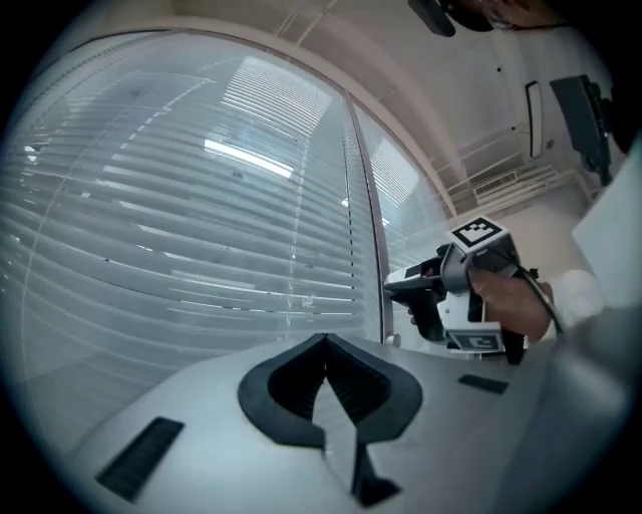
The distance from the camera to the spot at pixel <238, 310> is 15.7 cm.
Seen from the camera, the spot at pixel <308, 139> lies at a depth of 31.0 cm.
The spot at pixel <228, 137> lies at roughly 19.7 cm from the camera.
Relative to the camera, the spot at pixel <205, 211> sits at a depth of 16.0 cm.
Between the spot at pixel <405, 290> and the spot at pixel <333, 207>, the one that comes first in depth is the spot at pixel <405, 290>.
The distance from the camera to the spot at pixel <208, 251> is 15.4 cm.
